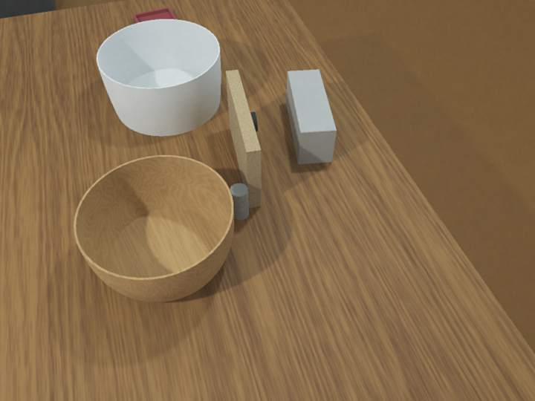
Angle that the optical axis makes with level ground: 51 deg
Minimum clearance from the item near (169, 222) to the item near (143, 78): 142 millimeters
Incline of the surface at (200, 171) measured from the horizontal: 88 deg
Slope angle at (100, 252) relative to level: 68 deg
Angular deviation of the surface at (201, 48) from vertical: 3 deg
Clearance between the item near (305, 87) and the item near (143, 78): 120 millimeters
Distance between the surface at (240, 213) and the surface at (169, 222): 108 millimeters
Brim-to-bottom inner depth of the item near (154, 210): 93 millimeters
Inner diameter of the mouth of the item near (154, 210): 198 millimeters
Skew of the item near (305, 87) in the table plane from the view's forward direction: 6 deg
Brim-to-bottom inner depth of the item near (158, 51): 104 millimeters
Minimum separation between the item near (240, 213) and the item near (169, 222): 14 millimeters
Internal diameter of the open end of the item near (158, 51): 208 millimeters
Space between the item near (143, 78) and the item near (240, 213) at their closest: 193 millimeters
